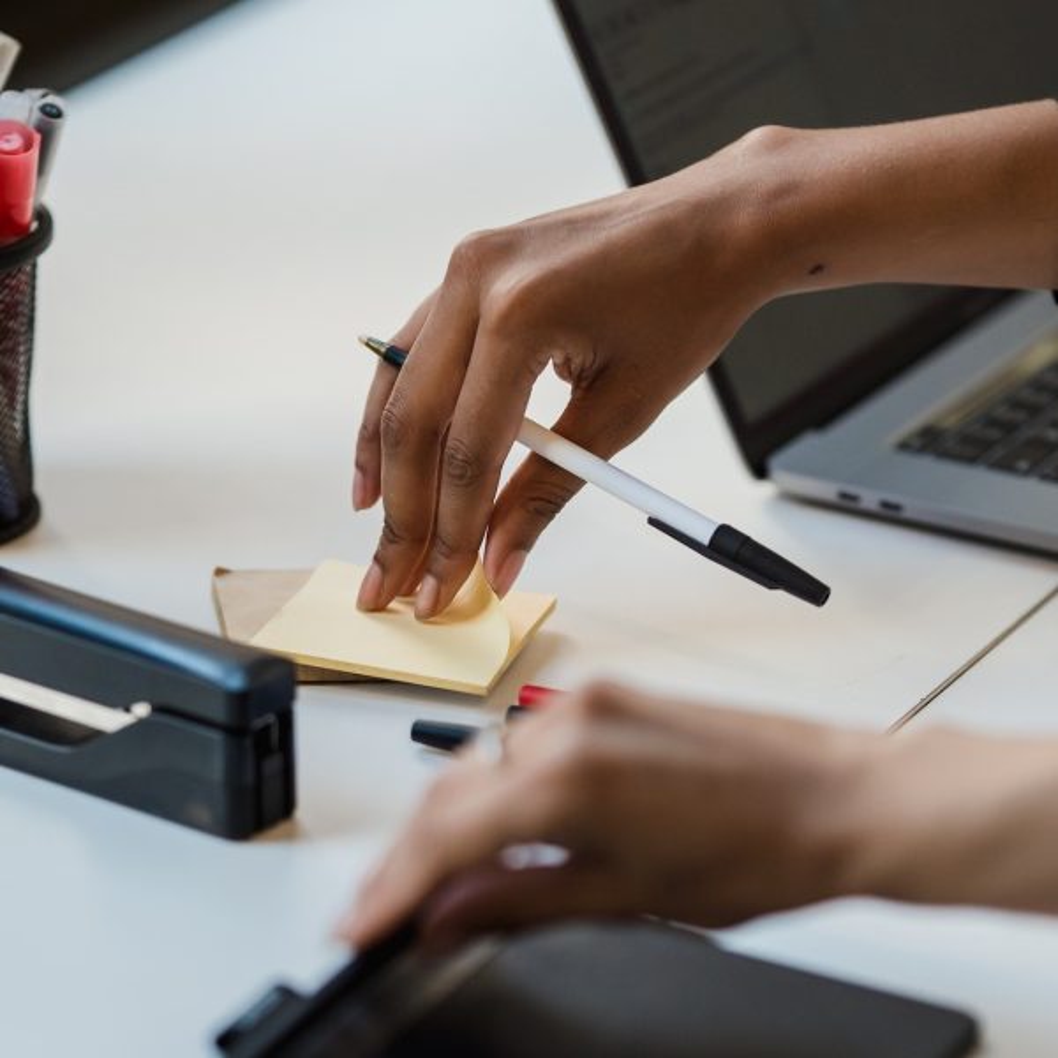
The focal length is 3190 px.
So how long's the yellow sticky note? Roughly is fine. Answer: around 78 millimeters
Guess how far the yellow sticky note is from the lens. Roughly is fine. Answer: I'd say 950 millimeters.
